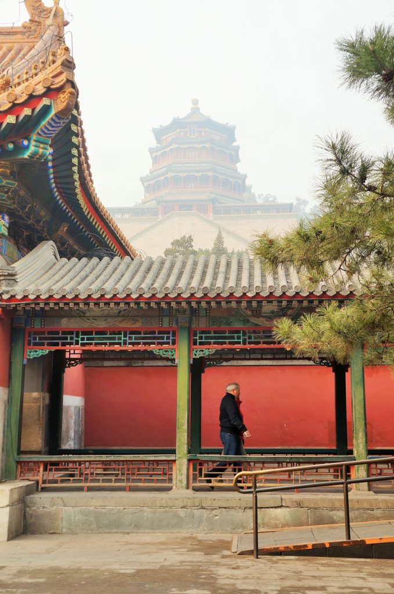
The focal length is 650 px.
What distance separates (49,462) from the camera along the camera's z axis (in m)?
8.88

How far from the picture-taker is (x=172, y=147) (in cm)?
7556

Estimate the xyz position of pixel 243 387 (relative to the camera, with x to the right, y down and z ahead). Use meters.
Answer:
(0.96, 1.87, 13.55)

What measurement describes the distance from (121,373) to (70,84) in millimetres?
6540

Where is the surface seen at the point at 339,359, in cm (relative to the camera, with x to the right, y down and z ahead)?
(143, 63, 658)

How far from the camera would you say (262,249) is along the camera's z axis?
20.5 ft

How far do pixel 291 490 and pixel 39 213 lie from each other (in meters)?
5.97

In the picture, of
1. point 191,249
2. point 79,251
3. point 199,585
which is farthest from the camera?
point 191,249

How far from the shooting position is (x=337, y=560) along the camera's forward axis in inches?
257

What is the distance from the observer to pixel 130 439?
13328 mm

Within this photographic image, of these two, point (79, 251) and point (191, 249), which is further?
point (191, 249)

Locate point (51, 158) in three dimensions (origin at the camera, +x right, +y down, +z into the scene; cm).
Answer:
(-217, -207, 977)

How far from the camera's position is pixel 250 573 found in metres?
5.96

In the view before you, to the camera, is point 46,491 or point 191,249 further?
point 191,249

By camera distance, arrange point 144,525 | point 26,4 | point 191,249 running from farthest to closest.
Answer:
point 191,249, point 26,4, point 144,525

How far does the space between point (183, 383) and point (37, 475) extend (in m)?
2.39

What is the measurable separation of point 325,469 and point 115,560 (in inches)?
203

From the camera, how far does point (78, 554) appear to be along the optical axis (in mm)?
6918

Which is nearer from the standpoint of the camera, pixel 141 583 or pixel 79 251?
pixel 141 583

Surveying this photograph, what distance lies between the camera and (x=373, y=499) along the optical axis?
26.3 feet

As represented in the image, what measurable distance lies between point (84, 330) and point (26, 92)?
10.8 feet

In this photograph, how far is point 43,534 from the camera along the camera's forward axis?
26.9 feet

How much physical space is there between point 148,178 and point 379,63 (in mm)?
71781
